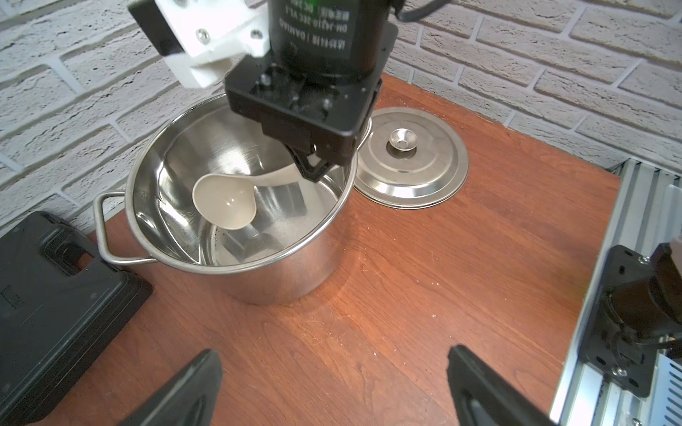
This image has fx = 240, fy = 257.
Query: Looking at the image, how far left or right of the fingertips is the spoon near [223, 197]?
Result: left by 14.6 centimetres
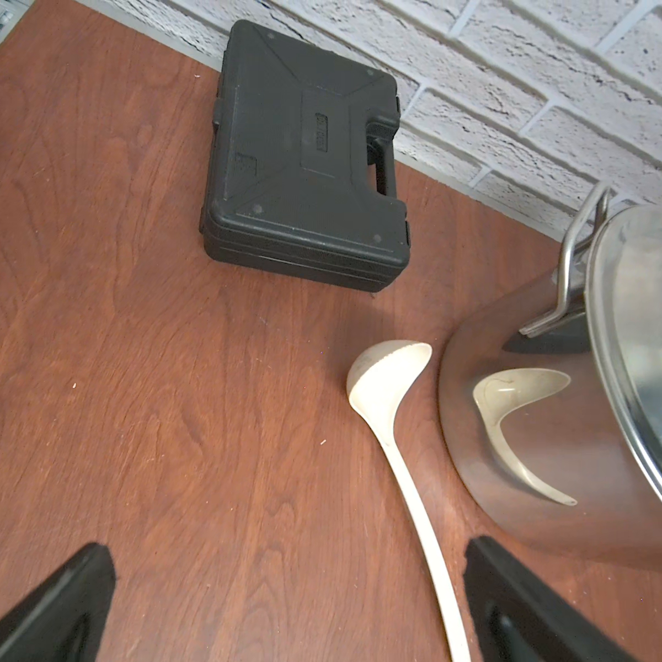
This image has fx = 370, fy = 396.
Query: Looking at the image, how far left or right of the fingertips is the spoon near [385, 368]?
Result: right by 7.7 centimetres
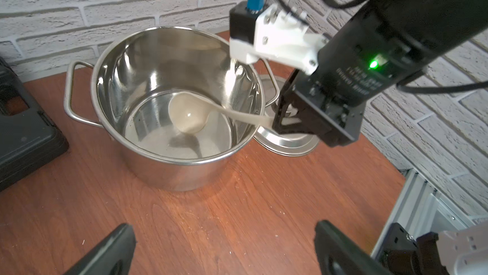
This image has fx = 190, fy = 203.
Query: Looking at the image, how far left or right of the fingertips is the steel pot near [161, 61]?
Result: left by 13.7 centimetres
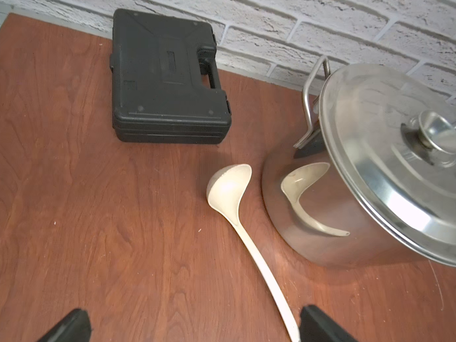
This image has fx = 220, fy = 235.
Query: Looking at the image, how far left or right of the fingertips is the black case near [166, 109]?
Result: left by 4.4 centimetres
